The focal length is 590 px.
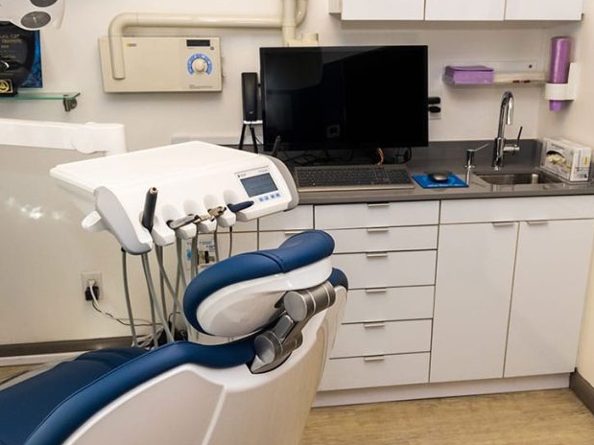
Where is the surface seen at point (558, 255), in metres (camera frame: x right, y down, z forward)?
(1.04, 0.13, 2.33)

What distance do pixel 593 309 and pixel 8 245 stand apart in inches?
97.7

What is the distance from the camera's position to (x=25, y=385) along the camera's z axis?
1.62 metres

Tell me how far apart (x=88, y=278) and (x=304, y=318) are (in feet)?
6.78

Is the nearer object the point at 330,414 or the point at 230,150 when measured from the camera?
the point at 230,150

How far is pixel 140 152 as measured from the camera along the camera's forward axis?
63.1 inches

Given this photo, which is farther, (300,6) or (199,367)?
(300,6)

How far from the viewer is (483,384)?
8.29 feet

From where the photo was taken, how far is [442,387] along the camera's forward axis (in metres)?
2.52

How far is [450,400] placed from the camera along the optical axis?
8.21ft

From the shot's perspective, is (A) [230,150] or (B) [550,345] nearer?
(A) [230,150]

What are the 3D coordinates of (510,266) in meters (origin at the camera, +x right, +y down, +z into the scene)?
(0.85, 0.17, 2.32)

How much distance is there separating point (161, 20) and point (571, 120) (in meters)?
1.75

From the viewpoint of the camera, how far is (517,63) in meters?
2.63

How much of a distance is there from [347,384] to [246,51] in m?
1.45

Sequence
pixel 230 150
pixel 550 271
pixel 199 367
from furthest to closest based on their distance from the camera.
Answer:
1. pixel 550 271
2. pixel 230 150
3. pixel 199 367

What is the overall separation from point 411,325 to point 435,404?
15.2 inches

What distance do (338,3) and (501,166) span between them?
1.02 meters

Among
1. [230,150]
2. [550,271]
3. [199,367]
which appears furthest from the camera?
[550,271]

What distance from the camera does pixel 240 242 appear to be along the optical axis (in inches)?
88.0

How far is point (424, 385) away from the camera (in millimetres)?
2501

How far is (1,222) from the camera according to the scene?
2580mm

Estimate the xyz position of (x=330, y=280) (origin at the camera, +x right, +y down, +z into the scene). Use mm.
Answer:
(59, 101, 1030)
